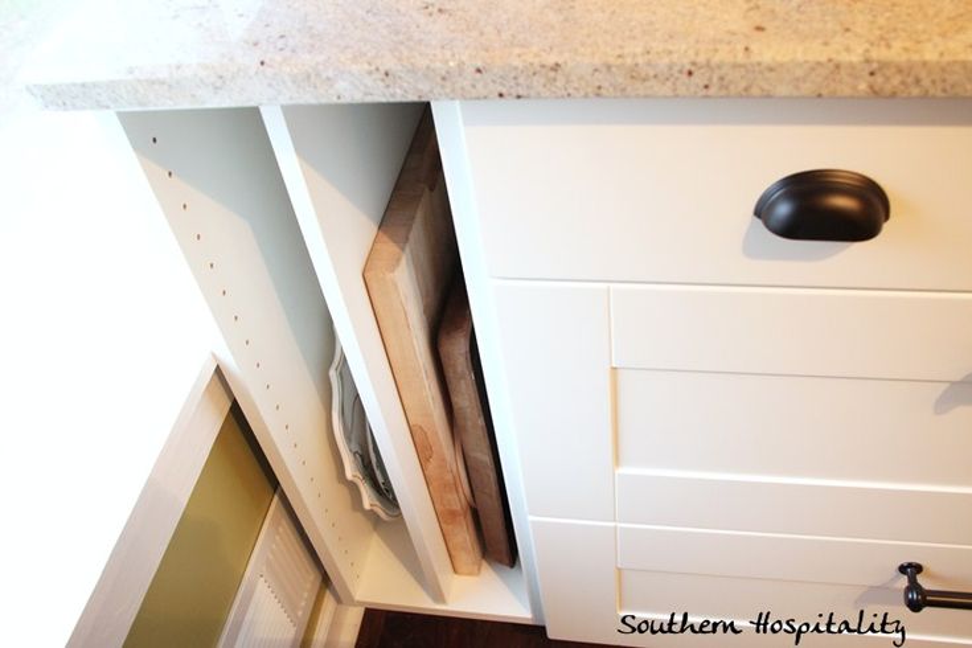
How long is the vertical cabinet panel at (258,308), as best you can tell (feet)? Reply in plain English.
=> About 2 ft.
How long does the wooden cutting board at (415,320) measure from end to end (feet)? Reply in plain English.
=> I make the wooden cutting board at (415,320) about 2 ft.
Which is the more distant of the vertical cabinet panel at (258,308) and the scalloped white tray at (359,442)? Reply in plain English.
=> the scalloped white tray
